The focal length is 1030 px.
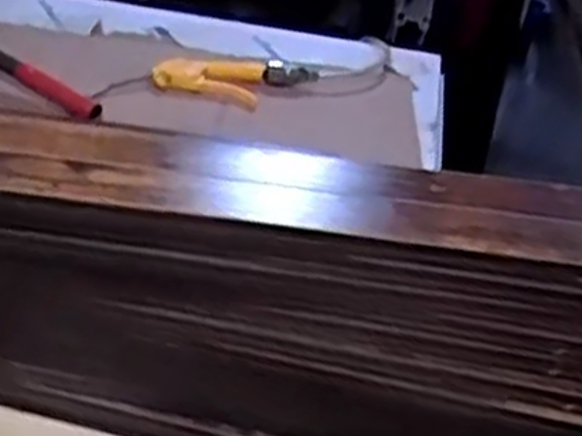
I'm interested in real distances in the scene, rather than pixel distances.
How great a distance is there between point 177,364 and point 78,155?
0.480 ft

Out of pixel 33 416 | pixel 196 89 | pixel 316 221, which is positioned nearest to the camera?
pixel 316 221

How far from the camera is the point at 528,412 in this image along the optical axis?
631 mm

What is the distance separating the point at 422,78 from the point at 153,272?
32.72 inches

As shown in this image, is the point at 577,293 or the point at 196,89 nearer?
the point at 577,293

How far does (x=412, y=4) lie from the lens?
204.5 centimetres

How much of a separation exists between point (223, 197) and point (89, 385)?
0.17 m

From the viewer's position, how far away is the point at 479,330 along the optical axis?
620 mm

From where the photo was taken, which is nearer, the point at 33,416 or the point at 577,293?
the point at 577,293

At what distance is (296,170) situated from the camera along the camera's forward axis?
648mm

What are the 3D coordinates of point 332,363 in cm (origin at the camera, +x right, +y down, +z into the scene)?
(2.4, 8.8, 62.9)

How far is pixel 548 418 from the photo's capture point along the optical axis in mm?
632

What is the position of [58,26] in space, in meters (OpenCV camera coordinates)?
(-0.313, -0.259, 1.377)

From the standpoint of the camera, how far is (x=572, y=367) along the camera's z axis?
0.63 m

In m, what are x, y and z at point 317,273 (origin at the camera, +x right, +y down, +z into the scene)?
(0.015, 0.033, 0.605)

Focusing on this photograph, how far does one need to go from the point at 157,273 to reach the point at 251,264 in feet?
0.19

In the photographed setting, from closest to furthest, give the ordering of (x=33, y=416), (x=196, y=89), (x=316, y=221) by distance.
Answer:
1. (x=316, y=221)
2. (x=33, y=416)
3. (x=196, y=89)

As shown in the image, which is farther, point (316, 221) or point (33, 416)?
point (33, 416)

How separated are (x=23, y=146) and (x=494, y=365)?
1.029 ft

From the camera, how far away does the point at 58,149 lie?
2.053ft

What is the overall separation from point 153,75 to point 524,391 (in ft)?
2.36

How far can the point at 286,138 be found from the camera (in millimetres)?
1231

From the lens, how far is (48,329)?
2.099 ft
